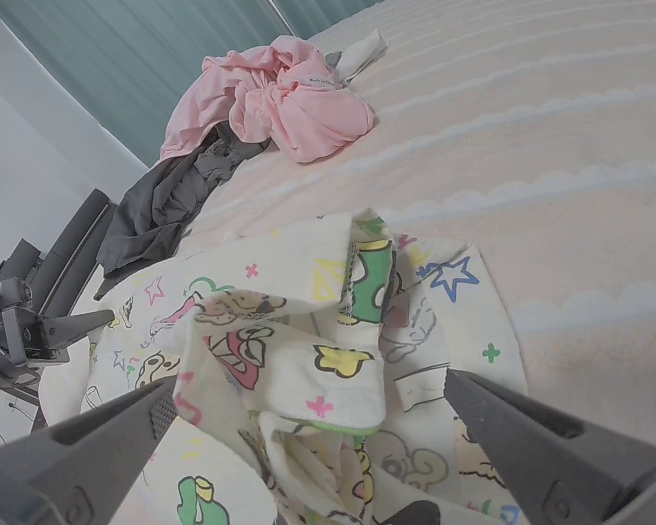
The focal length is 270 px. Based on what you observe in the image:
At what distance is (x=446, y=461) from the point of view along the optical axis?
97 mm

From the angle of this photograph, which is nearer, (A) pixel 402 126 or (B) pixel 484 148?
(B) pixel 484 148

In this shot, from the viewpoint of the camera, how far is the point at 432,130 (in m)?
0.216

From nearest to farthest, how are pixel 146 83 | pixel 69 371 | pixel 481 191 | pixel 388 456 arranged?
pixel 388 456 → pixel 481 191 → pixel 69 371 → pixel 146 83

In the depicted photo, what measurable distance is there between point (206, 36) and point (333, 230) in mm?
1729

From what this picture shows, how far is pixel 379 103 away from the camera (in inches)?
11.45

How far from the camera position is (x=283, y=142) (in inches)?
10.97

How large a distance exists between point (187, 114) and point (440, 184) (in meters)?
0.388

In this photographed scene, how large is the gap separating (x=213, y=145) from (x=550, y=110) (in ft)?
1.407

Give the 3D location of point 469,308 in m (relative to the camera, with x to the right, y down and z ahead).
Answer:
(0.071, 0.023, 0.129)

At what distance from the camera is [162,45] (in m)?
1.170

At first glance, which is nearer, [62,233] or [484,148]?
[484,148]

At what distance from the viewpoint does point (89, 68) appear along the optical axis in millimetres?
1233

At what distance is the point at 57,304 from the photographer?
1.347 metres

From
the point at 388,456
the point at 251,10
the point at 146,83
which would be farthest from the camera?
the point at 146,83

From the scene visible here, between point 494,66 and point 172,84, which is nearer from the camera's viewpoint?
point 494,66

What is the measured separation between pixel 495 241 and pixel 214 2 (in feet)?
5.577

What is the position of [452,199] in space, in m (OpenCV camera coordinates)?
(0.082, -0.040, 0.170)

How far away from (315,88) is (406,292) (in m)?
0.222

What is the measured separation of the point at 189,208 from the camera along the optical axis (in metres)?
0.383

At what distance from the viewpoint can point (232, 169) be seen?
418mm

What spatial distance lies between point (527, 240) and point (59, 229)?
2.522 meters

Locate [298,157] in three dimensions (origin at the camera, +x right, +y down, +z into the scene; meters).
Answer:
(-0.031, -0.113, 0.285)
